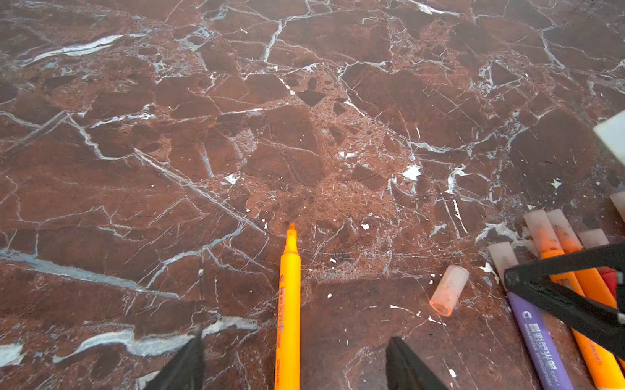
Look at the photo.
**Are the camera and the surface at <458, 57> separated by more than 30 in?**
No.

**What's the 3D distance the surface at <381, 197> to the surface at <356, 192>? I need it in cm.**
They're about 2.3 cm apart.

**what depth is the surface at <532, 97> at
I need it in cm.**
Roughly 35.0 cm.

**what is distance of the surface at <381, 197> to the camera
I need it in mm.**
About 243 mm from the camera.

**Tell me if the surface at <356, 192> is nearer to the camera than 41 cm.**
Yes.

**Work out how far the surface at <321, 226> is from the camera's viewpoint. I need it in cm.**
Close to 21.9 cm.

